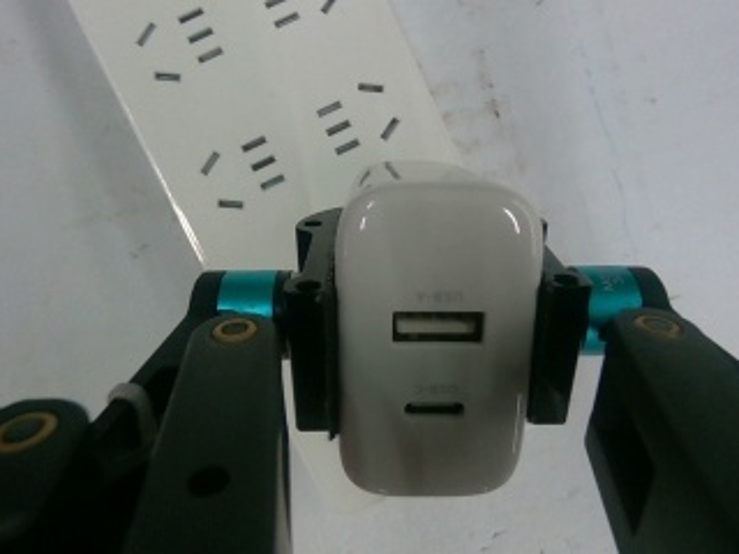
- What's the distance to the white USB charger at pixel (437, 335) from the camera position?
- About 0.089m.
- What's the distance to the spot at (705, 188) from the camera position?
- About 0.191m.
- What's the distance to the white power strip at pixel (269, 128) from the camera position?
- About 0.150m.
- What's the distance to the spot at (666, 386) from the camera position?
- About 0.065m.
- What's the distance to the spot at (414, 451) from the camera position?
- About 0.095m.
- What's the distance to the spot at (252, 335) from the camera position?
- About 0.078m.
